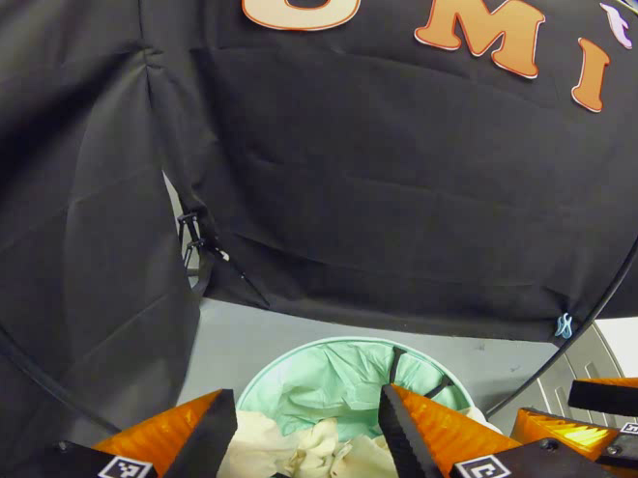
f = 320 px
Tell me the distance from the camera to the surface at (451,334). Report lengths in millimetres. Format: JSON
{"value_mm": 1146}
Depth-wise, which is further back, the surface at (73,366) or the surface at (219,288)? Format: JSON
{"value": "surface at (219,288)"}
Between the surface at (470,87) and the surface at (537,273), how much farther out is the latter (millimetres)? Format: JSON
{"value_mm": 287}
How far does the surface at (96,243) lie from the point of view of this shot (millimetres)? Format: JSON
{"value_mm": 553}
Depth estimate for the surface at (145,48), please. Report lengths in millimetres. Format: JSON
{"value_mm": 519}
Calculate the distance from the surface at (451,334) to the surface at (96,243). Report lengths in millimetres. Format: JSON
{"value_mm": 1280}
